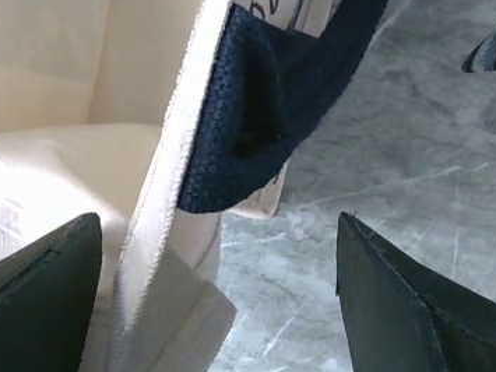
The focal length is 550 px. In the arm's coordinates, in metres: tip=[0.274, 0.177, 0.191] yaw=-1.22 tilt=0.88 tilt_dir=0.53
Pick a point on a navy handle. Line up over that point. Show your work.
Navy handle: at (275, 81)
Spot straight below the gripper: (295, 186)
Gap right in the picture ≈ 0.019 m, after correcting for the viewing angle (in raw pixels, the point is left of the landing spot)
Gap up in the picture ≈ 0.037 m
Picture right, in the arm's axes = (cos(yaw), sin(yaw)) = (cos(-1.22), sin(-1.22)) = (0.344, -0.939)
Picture up, in the arm's axes = (-sin(yaw), cos(yaw)) = (0.939, 0.344)
Move = gap right × picture right + gap up × picture up = 0.019 × (0.344, -0.939) + 0.037 × (0.939, 0.344) = (0.041, -0.005) m
Goal = tip + move = (0.274, 0.177) + (0.041, -0.005) = (0.315, 0.172) m
Distance to move = √(0.041² + (-0.005)²) = 0.041 m
Lined up already (within 0.02 m)? 0.041 ≥ 0.02, so no
